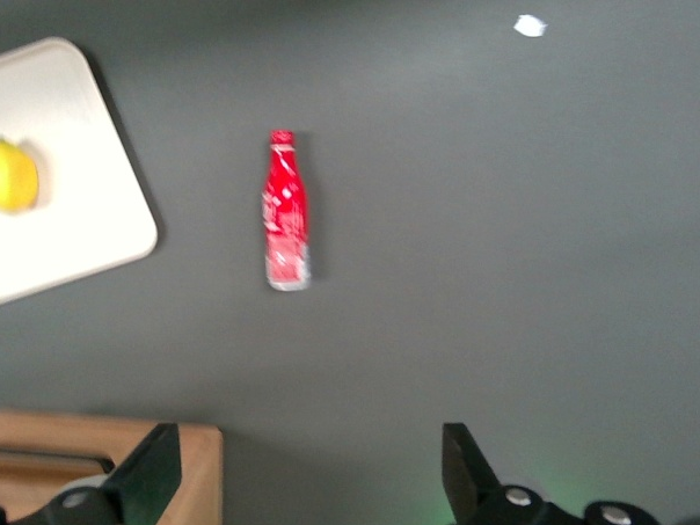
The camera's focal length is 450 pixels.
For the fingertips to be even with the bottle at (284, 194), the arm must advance 39.4 centimetres.
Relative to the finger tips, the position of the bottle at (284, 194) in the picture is higher.
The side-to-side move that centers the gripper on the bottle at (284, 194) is 5.2 centimetres left.
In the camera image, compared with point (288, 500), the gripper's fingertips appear higher.
